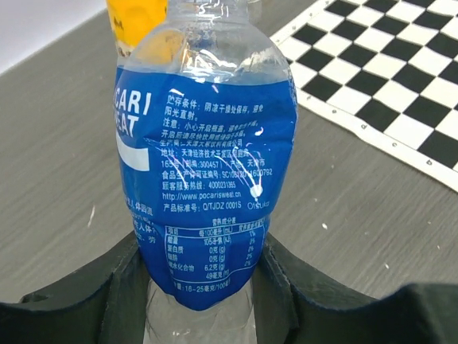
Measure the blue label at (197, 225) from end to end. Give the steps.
True size ≈ 6.7 cm
Endpoints: (192, 308), (207, 82)
Apparent size = √((207 − 192)² + (308 − 82)²) = 226 px
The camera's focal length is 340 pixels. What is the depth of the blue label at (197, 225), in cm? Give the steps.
Depth = focal length × true size / apparent size = 340 × 6.7 / 226 = 10.1 cm
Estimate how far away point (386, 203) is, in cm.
33.0
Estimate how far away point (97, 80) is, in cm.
49.0
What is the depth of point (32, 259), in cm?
35.5
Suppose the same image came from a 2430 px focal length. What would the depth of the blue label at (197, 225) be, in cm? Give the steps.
Depth = focal length × true size / apparent size = 2430 × 6.7 / 226 = 72.0 cm
